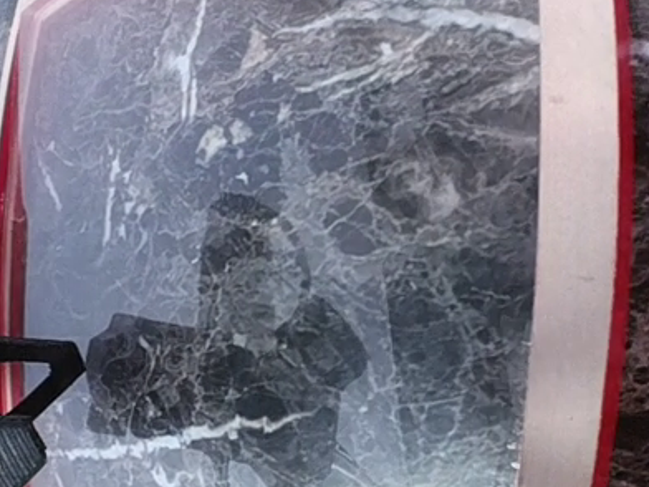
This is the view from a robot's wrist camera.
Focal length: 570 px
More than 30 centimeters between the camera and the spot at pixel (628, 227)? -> no
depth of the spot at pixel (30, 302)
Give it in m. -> 0.293 meters
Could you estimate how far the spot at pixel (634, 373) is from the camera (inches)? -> 4.2 inches
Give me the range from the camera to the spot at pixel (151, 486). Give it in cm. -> 21.0 centimeters
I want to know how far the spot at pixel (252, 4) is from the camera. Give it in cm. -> 18.9 centimeters
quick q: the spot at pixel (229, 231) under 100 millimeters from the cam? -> no
